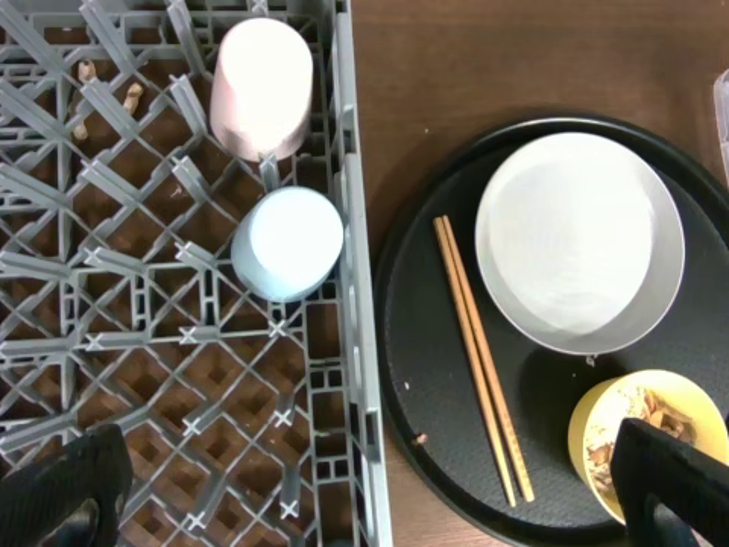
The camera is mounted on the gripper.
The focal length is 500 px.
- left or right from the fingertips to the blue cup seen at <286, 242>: left
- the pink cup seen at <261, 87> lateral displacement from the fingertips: left 7.0 cm
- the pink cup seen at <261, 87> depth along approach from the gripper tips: 25.3 cm
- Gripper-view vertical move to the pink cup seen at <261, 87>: up
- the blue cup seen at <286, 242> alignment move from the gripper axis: left 5.2 cm / down 3.9 cm
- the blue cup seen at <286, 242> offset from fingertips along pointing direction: 20.0 cm
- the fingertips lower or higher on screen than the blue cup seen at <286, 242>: lower
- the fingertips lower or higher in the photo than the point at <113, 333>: lower
